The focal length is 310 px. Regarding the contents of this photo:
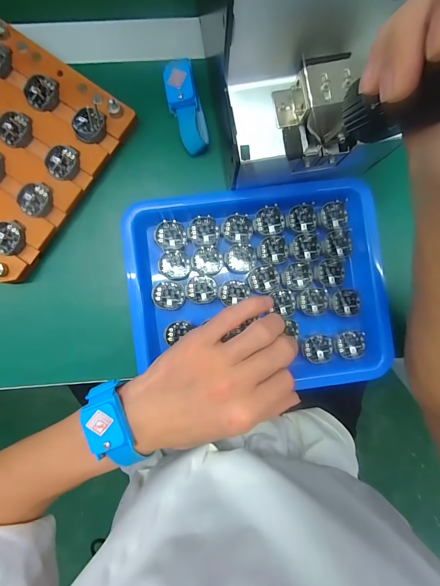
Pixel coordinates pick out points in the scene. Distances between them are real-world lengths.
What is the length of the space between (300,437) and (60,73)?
50.1 cm

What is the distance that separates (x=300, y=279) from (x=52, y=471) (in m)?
0.26

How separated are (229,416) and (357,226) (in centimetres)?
19.7

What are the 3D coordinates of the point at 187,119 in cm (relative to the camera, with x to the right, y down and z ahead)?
(-2.9, -15.6, 27.9)

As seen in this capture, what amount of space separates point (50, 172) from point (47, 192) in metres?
0.02

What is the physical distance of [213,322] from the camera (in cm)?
20.8

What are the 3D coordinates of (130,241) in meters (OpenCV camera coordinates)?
(-0.075, -0.043, 0.261)

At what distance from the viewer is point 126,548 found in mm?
238

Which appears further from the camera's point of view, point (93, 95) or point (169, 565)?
point (93, 95)

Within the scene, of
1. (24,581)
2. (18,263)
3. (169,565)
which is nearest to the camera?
(24,581)

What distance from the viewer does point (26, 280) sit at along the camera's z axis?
0.28 metres

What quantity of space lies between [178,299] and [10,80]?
0.804ft

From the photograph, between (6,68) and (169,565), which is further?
(6,68)

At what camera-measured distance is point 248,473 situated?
0.32 m

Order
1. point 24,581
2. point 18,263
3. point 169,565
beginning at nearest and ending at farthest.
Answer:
point 24,581 < point 169,565 < point 18,263

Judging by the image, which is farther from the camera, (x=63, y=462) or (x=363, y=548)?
(x=63, y=462)

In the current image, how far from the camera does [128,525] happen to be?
0.26 meters

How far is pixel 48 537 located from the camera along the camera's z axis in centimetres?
25.6

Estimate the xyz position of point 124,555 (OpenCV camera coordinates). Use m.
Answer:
(-0.072, 0.198, 0.234)

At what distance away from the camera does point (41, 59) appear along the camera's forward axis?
0.27 metres

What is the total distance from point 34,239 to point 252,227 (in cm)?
18.9

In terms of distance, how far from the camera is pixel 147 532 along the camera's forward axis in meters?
0.26

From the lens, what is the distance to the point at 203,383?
20.0cm
